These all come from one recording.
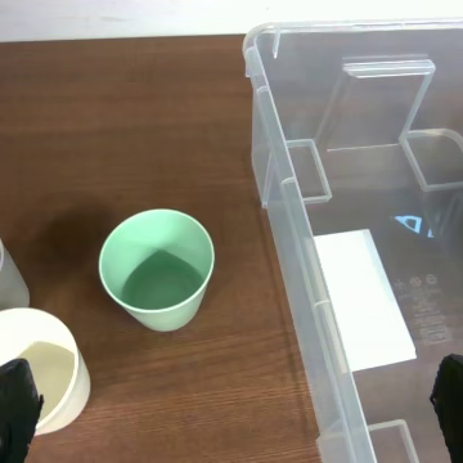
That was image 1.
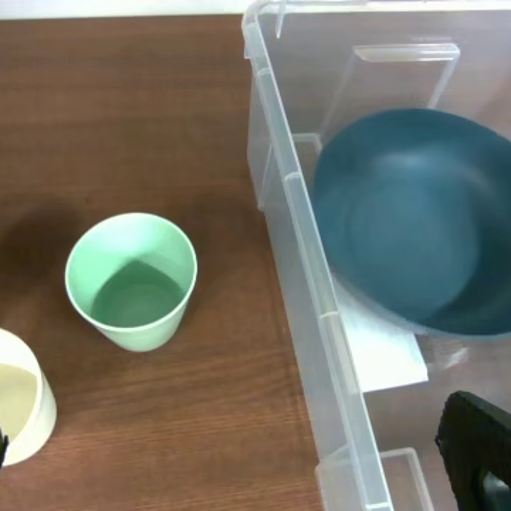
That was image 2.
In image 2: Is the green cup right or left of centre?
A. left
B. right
A
